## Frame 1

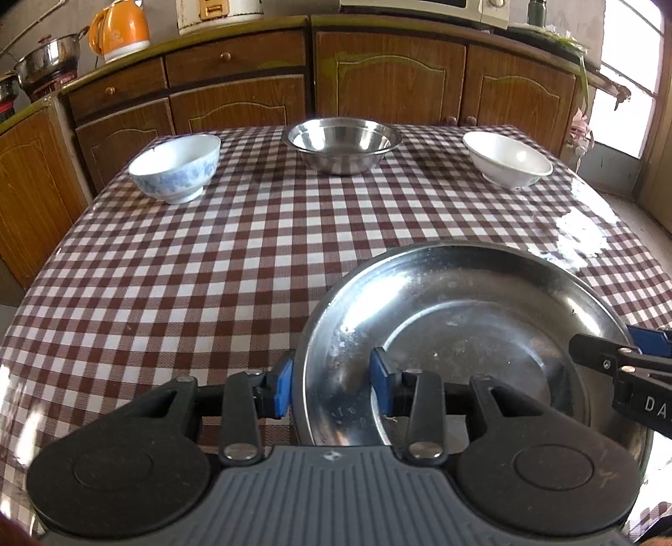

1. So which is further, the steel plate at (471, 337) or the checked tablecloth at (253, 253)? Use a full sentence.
Between the checked tablecloth at (253, 253) and the steel plate at (471, 337), the one that lies farther from the camera is the checked tablecloth.
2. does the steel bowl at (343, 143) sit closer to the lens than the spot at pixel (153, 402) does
no
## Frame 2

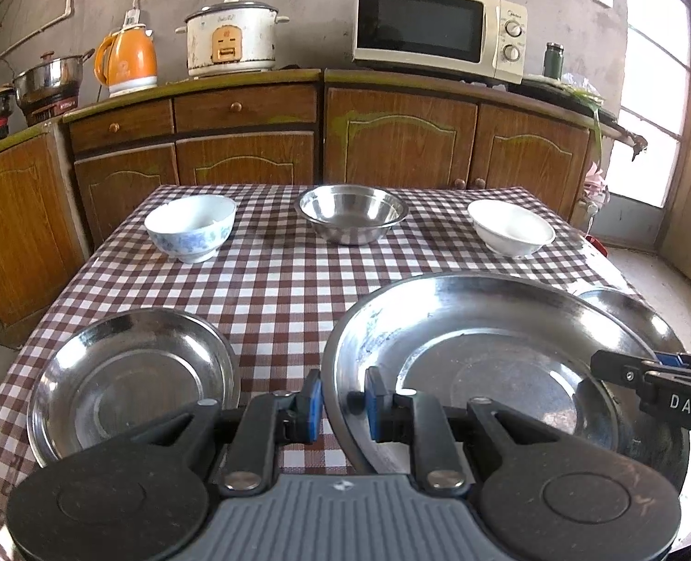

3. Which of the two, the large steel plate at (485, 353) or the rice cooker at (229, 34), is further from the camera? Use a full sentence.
When the large steel plate at (485, 353) and the rice cooker at (229, 34) are compared by camera distance, the farther is the rice cooker.
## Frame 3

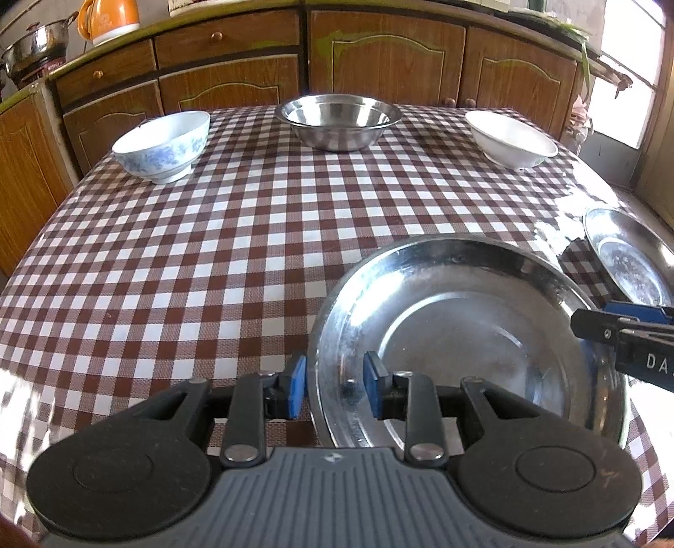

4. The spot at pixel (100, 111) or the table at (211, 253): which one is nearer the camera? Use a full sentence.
Comparing the spot at pixel (100, 111) and the table at (211, 253), the smaller distance from the camera belongs to the table at (211, 253).
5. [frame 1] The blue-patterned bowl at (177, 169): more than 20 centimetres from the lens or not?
yes
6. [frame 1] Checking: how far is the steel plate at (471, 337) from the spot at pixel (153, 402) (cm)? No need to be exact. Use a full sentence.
distance from the steel plate at (471, 337) to the spot at pixel (153, 402) is roughly 17 centimetres
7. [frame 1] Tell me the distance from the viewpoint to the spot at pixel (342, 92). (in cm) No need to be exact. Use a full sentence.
The camera sees the spot at pixel (342, 92) at a depth of 66 centimetres.
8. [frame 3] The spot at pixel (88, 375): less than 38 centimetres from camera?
yes
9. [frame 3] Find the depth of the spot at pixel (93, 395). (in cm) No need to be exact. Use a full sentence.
The estimated depth of the spot at pixel (93, 395) from the camera is 16 centimetres.
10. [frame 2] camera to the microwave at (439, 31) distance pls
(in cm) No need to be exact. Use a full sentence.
The camera sees the microwave at (439, 31) at a depth of 69 centimetres.
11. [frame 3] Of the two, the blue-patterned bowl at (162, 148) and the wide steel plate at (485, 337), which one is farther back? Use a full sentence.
Looking at the blue-patterned bowl at (162, 148) and the wide steel plate at (485, 337), the one further back is the blue-patterned bowl.
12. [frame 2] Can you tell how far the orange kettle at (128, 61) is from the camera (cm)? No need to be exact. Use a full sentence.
The orange kettle at (128, 61) has a depth from the camera of 71 centimetres.
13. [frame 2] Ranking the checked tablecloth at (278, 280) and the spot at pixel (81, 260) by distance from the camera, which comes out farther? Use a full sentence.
Between the checked tablecloth at (278, 280) and the spot at pixel (81, 260), the one lying at greater depth is the spot at pixel (81, 260).
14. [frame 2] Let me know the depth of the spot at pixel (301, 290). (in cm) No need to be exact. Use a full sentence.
Looking through the camera, the spot at pixel (301, 290) is about 40 centimetres away.
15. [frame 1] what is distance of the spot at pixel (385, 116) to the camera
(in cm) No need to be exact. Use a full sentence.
Along the camera's viewing axis, the spot at pixel (385, 116) is 70 centimetres out.
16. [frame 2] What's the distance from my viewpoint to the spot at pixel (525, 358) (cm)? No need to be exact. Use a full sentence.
The estimated depth of the spot at pixel (525, 358) from the camera is 19 centimetres.
